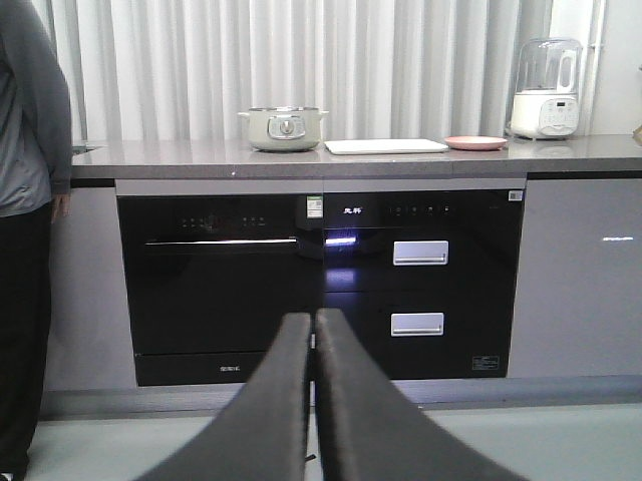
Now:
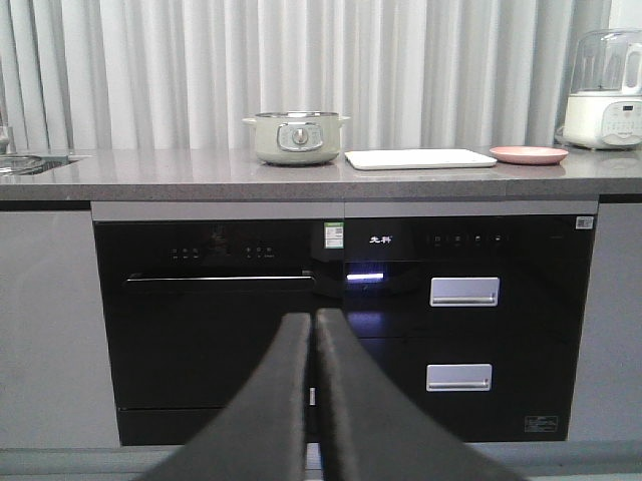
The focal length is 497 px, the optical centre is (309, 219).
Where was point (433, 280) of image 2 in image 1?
[395, 243]
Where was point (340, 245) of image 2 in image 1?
[320, 215]
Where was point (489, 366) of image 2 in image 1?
[441, 314]
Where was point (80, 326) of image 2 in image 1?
[105, 283]
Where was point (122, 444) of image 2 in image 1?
[139, 385]
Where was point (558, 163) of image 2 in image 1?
[498, 149]
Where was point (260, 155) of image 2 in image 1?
[252, 143]
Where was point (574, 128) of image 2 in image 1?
[518, 122]
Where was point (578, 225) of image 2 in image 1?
[510, 198]
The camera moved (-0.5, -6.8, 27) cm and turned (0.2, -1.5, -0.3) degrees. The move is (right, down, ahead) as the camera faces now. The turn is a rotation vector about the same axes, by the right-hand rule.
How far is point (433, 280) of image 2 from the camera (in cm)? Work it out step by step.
In image 1: (395, 243)
Lens distortion: small
Without the rotation = (395, 243) rotated by (-0.2, 1.5, 0.3) degrees = (408, 245)
Disparity in y = 245 - 280 = -35 px
Pixels from centre = 245 - 219 = 26 px
Depth = (focal length * move down - pixels from centre * move ahead) / disparity = (497 * (-6.8) - 26 * 27) / (-35) = (-3379.6 - 702) / (-35) = -4081.6 / (-35) = 116.6 cm
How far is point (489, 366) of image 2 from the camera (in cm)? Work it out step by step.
In image 1: (441, 314)
Lens distortion: small
Without the rotation = (441, 314) rotated by (-0.2, 1.5, 0.3) degrees = (455, 317)
Disparity in y = 317 - 366 = -49 px
Pixels from centre = 317 - 219 = 98 px
Depth = (focal length * move down - pixels from centre * move ahead) / disparity = (497 * (-6.8) - 98 * 27) / (-49) = (-3379.6 - 2646) / (-49) = -6025.6 / (-49) = 123.0 cm
